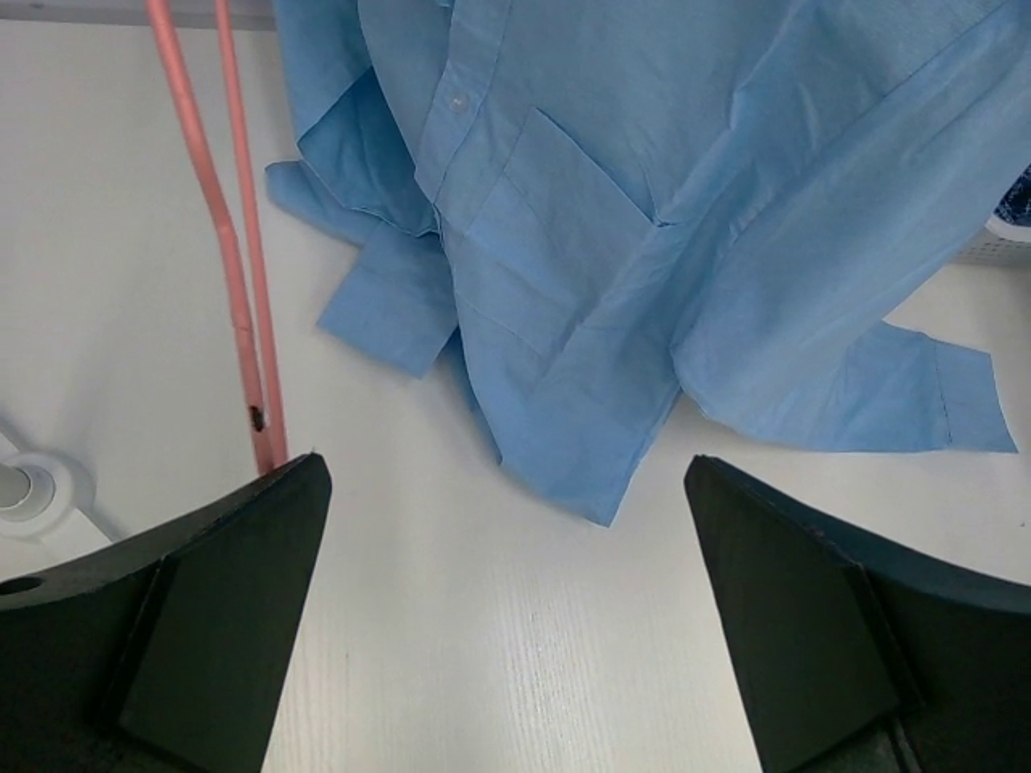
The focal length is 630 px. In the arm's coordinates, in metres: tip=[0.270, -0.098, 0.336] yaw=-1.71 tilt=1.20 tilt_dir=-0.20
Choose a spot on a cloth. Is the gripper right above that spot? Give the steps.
Cloth: at (674, 194)
Going straight down, the gripper lands at: (440, 563)
Gap right in the picture ≈ 0.094 m
Gap up in the picture ≈ 0.163 m
Picture right, in the arm's axes = (cos(yaw), sin(yaw)) = (cos(-1.71), sin(-1.71)) = (-0.139, -0.990)
Picture up, in the arm's axes = (-sin(yaw), cos(yaw)) = (0.990, -0.139)
Move = gap right * picture right + gap up * picture up = 0.094 * (-0.139, -0.990) + 0.163 * (0.990, -0.139) = (0.148, -0.116) m
Target = tip + move = (0.270, -0.098) + (0.148, -0.116) = (0.418, -0.214) m
Distance to move = sqrt(0.148^2 + (-0.116)^2) = 0.188 m
Lined up (within 0.02 m)? 0.188 >= 0.02, so no
